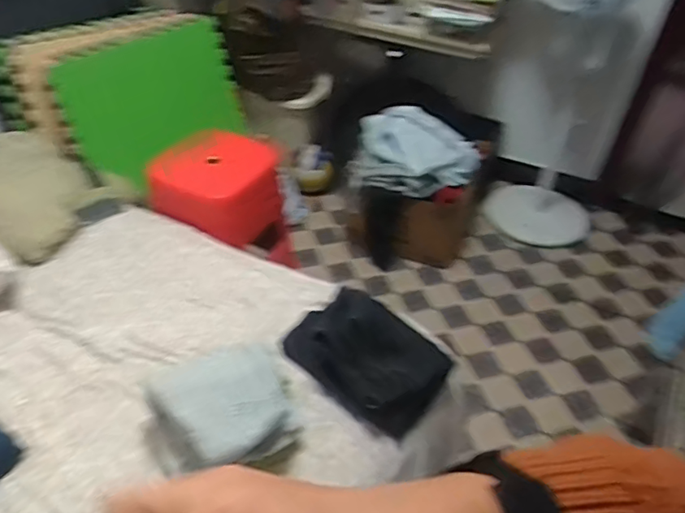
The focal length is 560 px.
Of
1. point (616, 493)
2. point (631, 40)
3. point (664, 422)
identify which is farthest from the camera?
point (631, 40)

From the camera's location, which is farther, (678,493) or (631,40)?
(631,40)

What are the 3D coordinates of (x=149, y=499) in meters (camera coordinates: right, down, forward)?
(-0.077, 0.098, 0.221)

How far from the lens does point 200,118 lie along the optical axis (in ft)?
5.999

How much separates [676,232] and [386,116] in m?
1.159

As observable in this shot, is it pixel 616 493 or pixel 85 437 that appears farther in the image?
pixel 85 437

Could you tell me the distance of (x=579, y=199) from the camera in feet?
7.160

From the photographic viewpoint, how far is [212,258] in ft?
4.341

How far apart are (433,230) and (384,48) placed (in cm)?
68.5

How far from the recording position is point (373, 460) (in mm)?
1020

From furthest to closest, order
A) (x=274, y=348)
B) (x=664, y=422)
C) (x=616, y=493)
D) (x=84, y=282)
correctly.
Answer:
1. (x=664, y=422)
2. (x=84, y=282)
3. (x=274, y=348)
4. (x=616, y=493)

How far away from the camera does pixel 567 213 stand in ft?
7.080

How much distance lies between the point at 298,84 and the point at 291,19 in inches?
8.60

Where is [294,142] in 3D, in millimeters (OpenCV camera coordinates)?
(-186, -438, 2158)

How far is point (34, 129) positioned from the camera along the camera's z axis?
156.9cm

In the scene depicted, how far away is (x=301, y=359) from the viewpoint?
1105mm

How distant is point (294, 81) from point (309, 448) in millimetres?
1441

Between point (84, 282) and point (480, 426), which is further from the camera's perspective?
point (480, 426)

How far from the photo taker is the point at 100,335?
117.2 centimetres

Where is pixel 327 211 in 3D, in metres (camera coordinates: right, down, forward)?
(-0.061, -0.171, 2.137)

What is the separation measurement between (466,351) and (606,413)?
412 mm

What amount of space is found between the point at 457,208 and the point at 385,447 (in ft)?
3.262

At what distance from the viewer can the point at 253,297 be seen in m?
1.239
